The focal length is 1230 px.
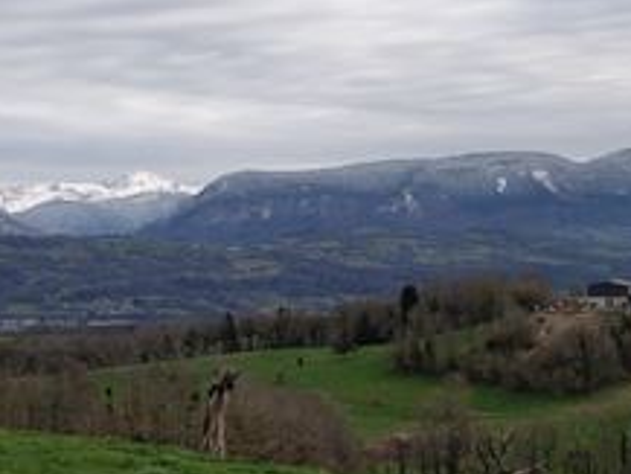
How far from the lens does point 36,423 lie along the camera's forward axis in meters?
68.9

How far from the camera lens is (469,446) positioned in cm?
8197

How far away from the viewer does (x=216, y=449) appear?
3516 centimetres

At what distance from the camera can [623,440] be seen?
271 feet

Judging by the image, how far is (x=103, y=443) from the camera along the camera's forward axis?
28.7 m

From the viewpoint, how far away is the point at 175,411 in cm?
7298

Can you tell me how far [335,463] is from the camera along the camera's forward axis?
73.2m

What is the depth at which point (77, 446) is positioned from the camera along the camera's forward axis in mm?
27111

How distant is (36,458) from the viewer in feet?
80.2
